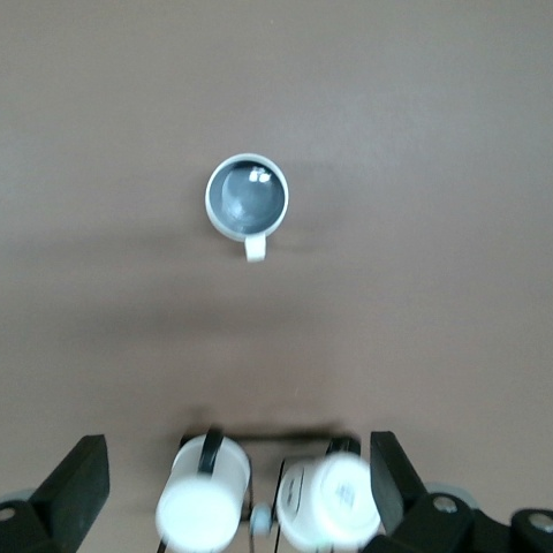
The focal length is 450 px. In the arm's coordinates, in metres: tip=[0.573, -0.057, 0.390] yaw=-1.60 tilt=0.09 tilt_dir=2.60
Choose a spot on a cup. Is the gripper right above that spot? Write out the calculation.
Cup: at (247, 196)
Where the gripper would land: (271, 264)
Gap right in the picture ≈ -0.027 m
Gap up in the picture ≈ 0.083 m
Picture right, in the arm's axes = (cos(yaw), sin(yaw)) = (cos(-1.60), sin(-1.60)) = (-0.029, -1.000)
Picture up, in the arm's axes = (-sin(yaw), cos(yaw)) = (1.000, -0.029)
Move = gap right * picture right + gap up * picture up = -0.027 * (-0.029, -1.000) + 0.083 * (1.000, -0.029) = (0.084, 0.025) m
Target = tip + move = (0.573, -0.057) + (0.084, 0.025) = (0.657, -0.032) m
Distance to move = sqrt(0.084^2 + 0.025^2) = 0.088 m
Lined up (within 0.02 m)? 0.088 >= 0.02, so no
